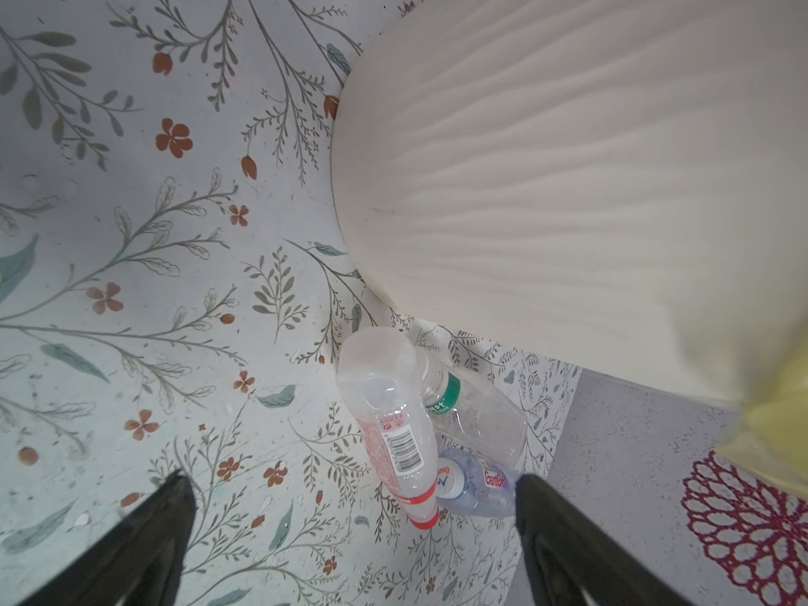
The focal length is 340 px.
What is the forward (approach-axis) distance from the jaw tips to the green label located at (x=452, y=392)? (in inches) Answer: 6 inches
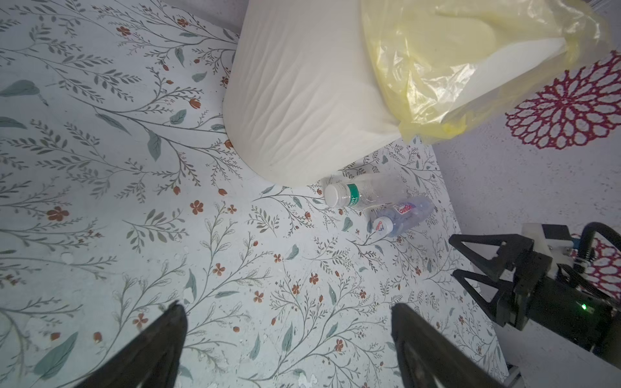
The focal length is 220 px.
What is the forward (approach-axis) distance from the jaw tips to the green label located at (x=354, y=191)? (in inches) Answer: 11 inches
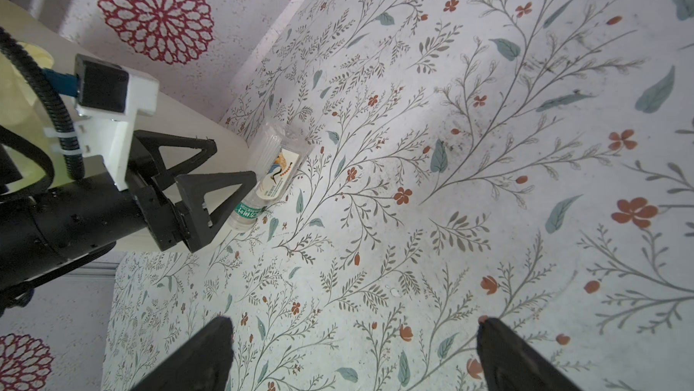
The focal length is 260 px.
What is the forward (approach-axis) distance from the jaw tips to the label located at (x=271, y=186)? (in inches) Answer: 10 inches
